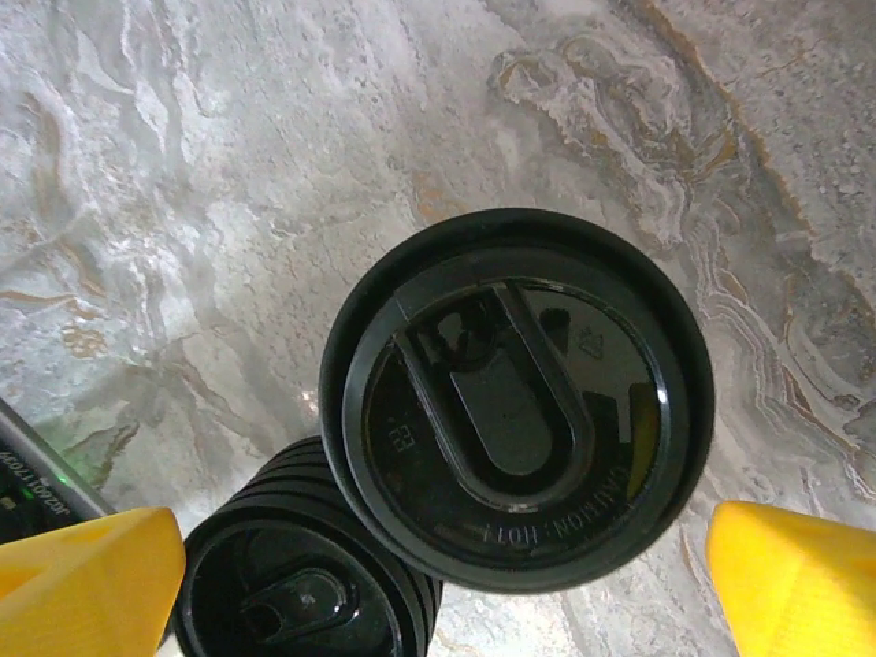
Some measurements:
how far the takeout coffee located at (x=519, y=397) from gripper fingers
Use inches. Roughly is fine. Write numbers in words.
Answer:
one inch
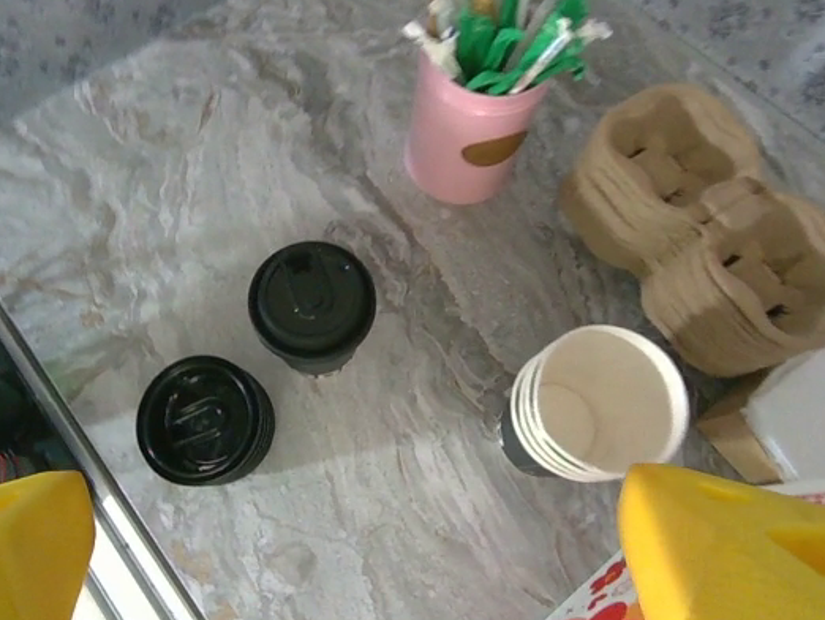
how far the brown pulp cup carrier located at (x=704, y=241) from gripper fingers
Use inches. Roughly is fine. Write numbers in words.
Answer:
sixteen inches
